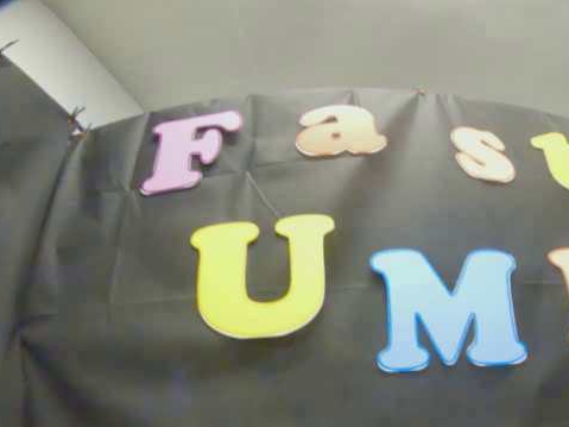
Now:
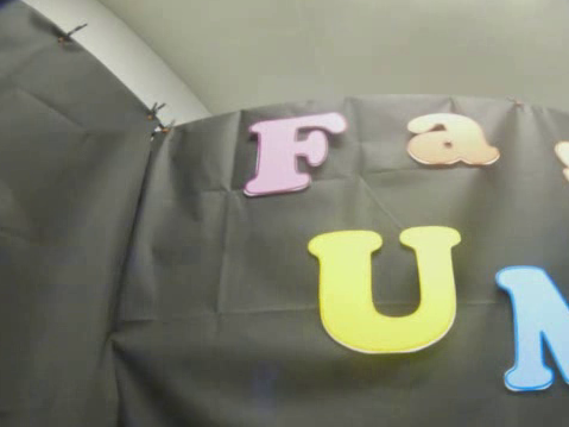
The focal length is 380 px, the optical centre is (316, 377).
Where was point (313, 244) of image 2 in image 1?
[195, 237]
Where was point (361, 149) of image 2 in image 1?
[253, 144]
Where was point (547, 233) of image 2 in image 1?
[430, 217]
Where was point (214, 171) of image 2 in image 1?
[117, 172]
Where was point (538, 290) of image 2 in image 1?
[415, 273]
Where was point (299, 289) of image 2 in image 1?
[183, 280]
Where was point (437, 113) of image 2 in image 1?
[333, 105]
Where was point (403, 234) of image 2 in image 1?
[278, 224]
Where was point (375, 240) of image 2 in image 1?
[253, 231]
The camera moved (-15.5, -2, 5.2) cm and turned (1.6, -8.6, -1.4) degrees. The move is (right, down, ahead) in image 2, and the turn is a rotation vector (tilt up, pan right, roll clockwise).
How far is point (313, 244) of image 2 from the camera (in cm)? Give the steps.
Same point in image 1: (195, 237)
Lens distortion: too large to triangulate
Estimated depth ~ 86.1 cm
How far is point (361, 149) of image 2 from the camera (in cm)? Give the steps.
Same point in image 1: (253, 144)
Lens distortion: too large to triangulate
Estimated depth ~ 89.8 cm
